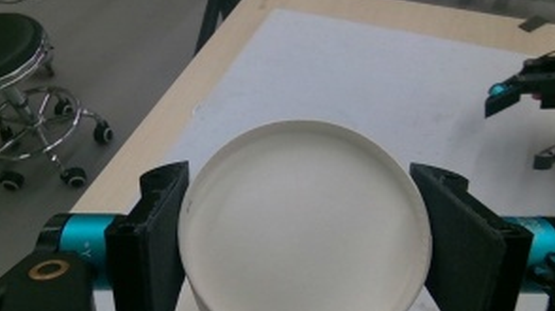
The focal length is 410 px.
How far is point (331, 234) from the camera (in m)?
0.078
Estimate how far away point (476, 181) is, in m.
0.443
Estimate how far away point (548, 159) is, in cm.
37.5
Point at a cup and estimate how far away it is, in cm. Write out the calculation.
Pixel: (301, 225)
Edges: (193, 291), (427, 225)
Size in the image = √((427 - 193)² + (291 - 225)²) = 243 px
True size ≈ 4.6 cm
Distance from the camera = focal length × true size / size in the image = 410 × 4.6 / 243 = 7.8 cm
